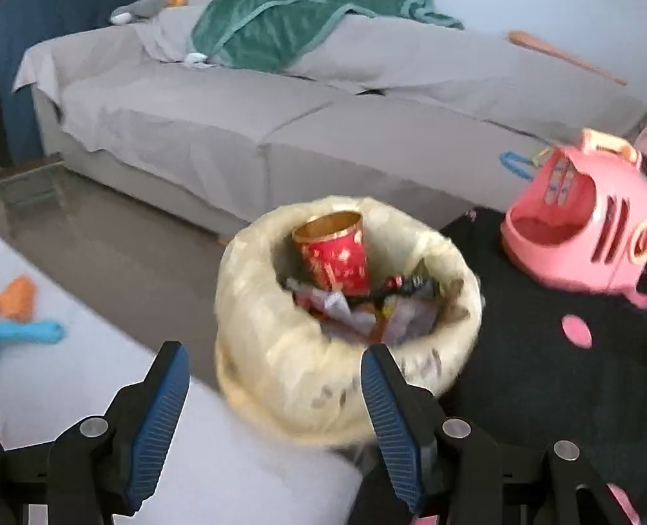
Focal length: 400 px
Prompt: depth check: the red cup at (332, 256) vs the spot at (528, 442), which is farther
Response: the red cup at (332, 256)

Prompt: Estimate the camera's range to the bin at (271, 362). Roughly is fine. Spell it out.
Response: twenty-eight centimetres

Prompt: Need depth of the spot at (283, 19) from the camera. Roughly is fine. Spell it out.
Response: one hundred thirty centimetres

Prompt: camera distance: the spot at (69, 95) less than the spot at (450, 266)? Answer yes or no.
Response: no

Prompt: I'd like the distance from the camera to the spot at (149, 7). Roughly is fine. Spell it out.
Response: one hundred forty-nine centimetres

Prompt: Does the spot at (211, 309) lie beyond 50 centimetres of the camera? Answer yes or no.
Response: yes

